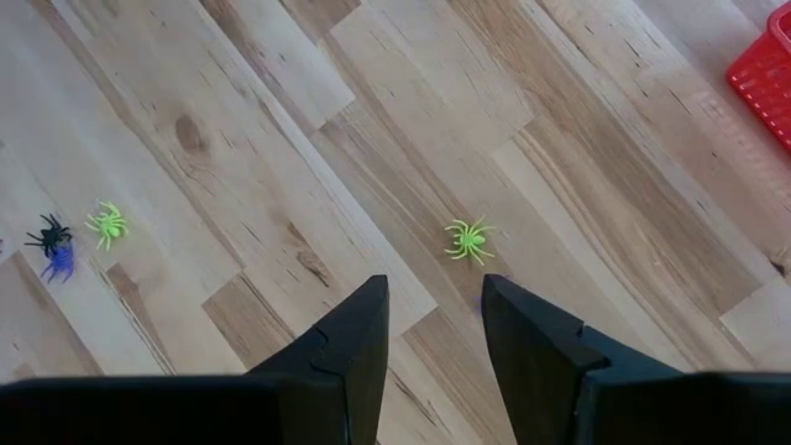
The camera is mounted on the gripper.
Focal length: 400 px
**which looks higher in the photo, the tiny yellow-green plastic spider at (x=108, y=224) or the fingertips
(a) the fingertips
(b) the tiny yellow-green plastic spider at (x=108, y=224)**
(b) the tiny yellow-green plastic spider at (x=108, y=224)

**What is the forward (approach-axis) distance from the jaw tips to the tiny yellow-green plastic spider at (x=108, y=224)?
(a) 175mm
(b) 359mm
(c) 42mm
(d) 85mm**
(a) 175mm

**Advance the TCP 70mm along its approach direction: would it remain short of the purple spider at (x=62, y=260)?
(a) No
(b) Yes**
(b) Yes

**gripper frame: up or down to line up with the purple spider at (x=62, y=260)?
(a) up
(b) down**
(b) down

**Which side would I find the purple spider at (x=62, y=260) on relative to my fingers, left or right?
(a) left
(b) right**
(a) left

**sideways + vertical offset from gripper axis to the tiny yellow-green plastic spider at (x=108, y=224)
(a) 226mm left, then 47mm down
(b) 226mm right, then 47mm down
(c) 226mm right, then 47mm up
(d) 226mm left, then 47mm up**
(a) 226mm left, then 47mm down

